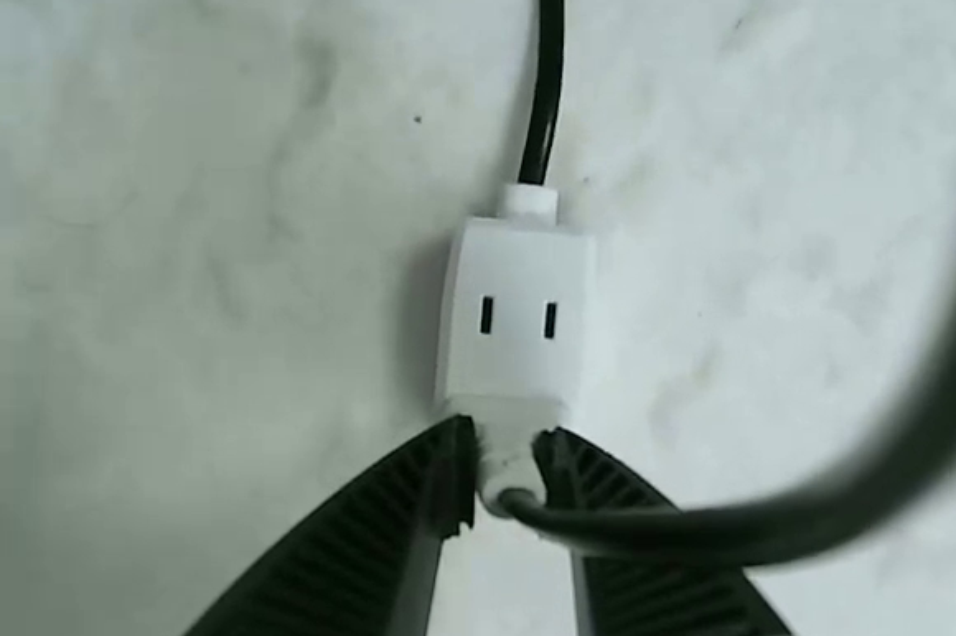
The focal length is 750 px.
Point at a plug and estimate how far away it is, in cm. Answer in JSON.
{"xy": [521, 267], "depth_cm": 13.0}
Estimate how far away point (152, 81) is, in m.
0.144
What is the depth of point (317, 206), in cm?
14.6
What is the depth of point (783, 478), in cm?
14.9
